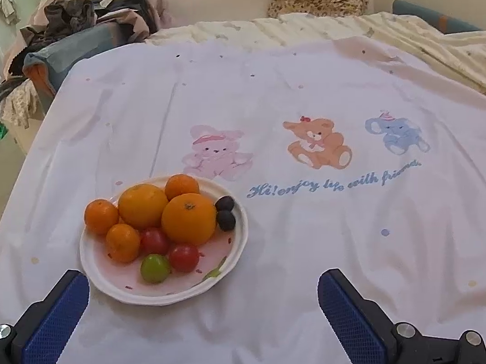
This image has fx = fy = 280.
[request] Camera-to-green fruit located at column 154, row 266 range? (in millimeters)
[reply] 280 mm
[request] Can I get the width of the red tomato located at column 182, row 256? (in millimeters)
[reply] 32 mm
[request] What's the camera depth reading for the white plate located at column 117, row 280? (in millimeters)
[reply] 285 mm
